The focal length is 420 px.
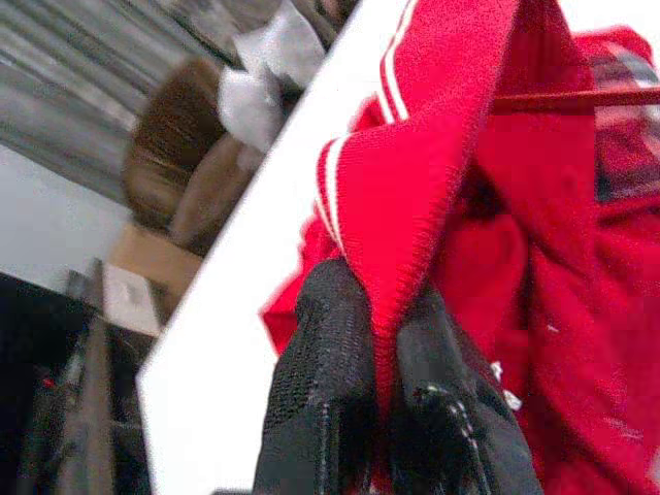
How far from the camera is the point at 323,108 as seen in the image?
52.6 cm

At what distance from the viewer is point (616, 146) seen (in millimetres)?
169

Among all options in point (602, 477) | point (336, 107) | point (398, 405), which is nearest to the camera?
point (398, 405)

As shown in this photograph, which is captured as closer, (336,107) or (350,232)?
(350,232)

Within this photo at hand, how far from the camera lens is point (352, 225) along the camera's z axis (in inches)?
3.13

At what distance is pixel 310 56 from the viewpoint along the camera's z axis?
1150 millimetres

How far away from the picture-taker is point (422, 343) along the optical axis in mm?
63

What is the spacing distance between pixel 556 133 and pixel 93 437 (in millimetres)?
1044

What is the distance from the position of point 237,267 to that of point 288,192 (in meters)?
0.11

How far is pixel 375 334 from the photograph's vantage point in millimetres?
67

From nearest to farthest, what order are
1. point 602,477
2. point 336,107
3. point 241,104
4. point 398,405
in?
point 398,405 → point 602,477 → point 336,107 → point 241,104

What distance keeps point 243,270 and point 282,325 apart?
28.9 centimetres

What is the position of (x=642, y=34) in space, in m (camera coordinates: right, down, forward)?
(0.175, -0.121, 0.238)

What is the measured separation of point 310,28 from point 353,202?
3.952ft

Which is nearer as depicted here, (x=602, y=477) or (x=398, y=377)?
(x=398, y=377)

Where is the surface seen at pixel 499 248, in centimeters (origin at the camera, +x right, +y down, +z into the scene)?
(6.6, 0.0, 16.7)

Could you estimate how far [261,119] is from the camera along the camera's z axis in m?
1.16

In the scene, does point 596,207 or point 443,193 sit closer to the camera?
point 443,193

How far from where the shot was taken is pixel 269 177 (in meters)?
0.56

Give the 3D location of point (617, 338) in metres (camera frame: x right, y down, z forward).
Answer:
(0.102, 0.033, 0.150)

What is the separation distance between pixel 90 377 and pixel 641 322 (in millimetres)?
1167

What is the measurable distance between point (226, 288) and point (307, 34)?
34.78 inches

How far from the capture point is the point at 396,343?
0.216 feet
